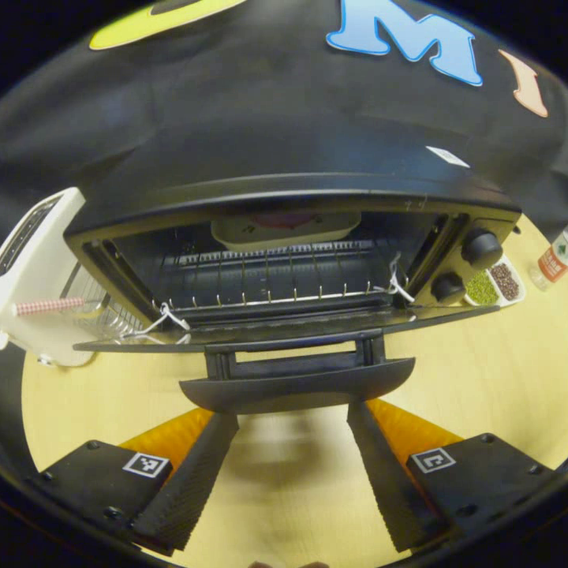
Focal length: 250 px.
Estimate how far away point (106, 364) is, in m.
0.241
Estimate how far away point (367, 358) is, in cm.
11.1
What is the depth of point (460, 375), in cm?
22.1
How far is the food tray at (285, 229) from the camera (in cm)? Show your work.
Physical span ≈ 16.0 cm
Opposite edges: (214, 236), (360, 220)
Span in pixels = √((360 - 214)² + (236 - 220)²) = 147 px
Distance = focal length · physical span / span in pixels = 250 · 16.0 / 147 = 27.2 cm
